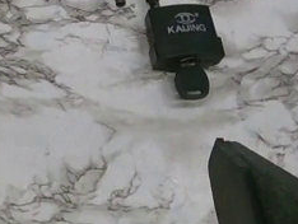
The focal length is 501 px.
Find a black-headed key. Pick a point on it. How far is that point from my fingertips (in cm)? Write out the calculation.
Where the fingertips would meet: at (68, 153), depth ~ 14.9 cm
Black-headed key: at (190, 81), depth ~ 38.6 cm
Forward = object depth - fingertip depth = 38.6 - 14.9 = 23.7 cm
Right of the fingertips ~ 8.3 cm
Down from the fingertips ~ -2.5 cm
Distance = sqrt(forward**2 + right**2 + down**2) = sqrt(23.7**2 + 8.3**2 + (-2.5)**2) = 25.2 cm
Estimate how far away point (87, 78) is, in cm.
39.4
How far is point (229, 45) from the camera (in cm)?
42.9
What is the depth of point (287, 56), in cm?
43.6
